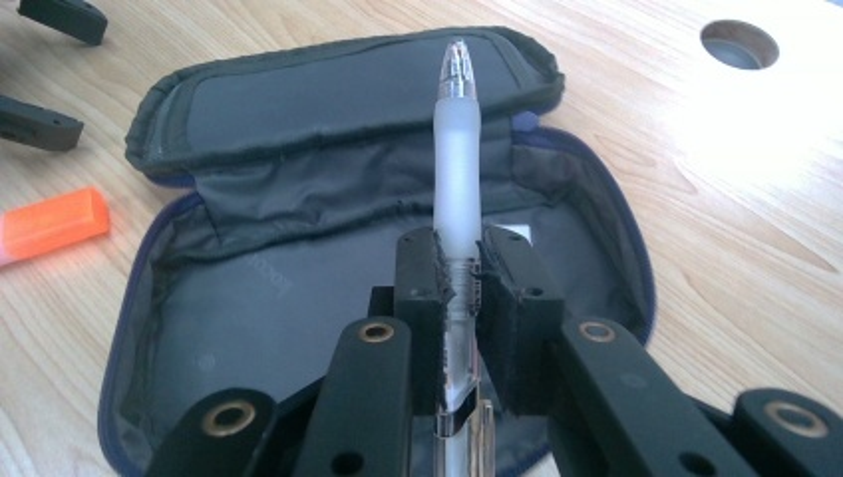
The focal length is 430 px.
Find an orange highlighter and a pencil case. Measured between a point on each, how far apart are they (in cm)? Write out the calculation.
Orange highlighter: pixel (44, 225), depth ≈ 20.1 cm
Pencil case: pixel (289, 132), depth ≈ 20.6 cm
Gap across the image ≈ 12.2 cm
Depth gap = 20.6 - 20.1 = 0.5 cm
Total distance = √(gap across the image² + depth gap²) = √(12.2² + 0.5²) = 12.2 cm
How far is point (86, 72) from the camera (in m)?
0.270
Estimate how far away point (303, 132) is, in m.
0.204
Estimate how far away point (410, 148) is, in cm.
21.0
